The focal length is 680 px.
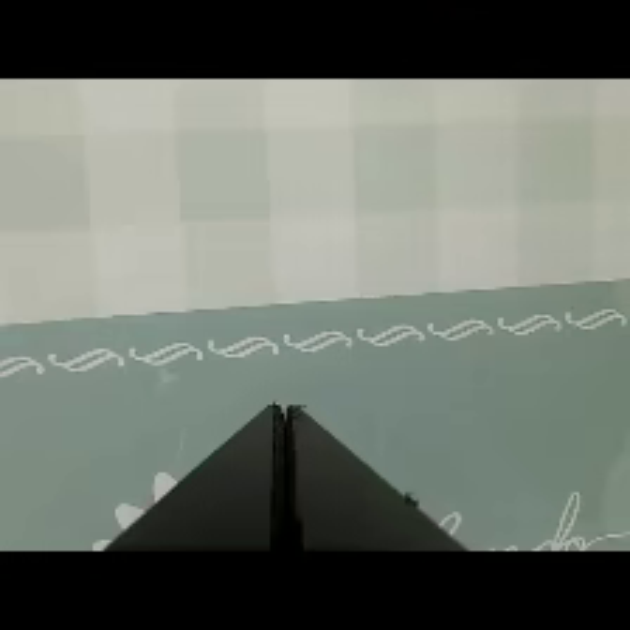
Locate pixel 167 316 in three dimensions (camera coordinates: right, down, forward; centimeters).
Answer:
(-5.7, -0.4, 30.5)

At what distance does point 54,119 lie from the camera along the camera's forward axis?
28.8 cm

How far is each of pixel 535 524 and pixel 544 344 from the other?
0.094 m

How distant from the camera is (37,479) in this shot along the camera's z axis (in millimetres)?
306

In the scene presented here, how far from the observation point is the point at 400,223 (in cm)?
31.5

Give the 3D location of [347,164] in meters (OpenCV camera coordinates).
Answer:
(0.025, -0.074, 0.308)

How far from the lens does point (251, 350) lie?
12.33 inches

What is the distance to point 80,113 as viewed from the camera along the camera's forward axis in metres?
0.289

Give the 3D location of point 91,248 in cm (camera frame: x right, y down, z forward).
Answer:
(-8.9, -3.4, 29.7)

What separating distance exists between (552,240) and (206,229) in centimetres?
16.6

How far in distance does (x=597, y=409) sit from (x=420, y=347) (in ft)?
0.328

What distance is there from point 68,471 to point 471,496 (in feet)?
0.639

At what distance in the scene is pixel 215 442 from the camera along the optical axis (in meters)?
0.316

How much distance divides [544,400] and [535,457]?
0.096ft

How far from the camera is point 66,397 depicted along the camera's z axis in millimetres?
303

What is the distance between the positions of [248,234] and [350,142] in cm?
6.3

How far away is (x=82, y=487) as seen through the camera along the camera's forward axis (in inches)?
12.19

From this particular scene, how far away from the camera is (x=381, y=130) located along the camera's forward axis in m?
0.309
